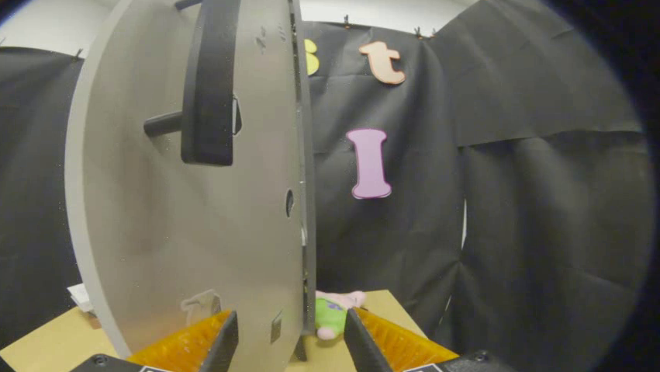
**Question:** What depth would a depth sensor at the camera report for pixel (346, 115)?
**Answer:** 94.0 cm.

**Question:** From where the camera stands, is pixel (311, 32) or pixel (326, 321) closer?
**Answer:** Pixel (326, 321).

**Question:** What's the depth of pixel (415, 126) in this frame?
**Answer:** 93.7 cm.

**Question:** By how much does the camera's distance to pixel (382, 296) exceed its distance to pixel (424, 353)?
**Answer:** 73.6 cm.

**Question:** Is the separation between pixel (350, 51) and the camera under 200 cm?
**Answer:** Yes.

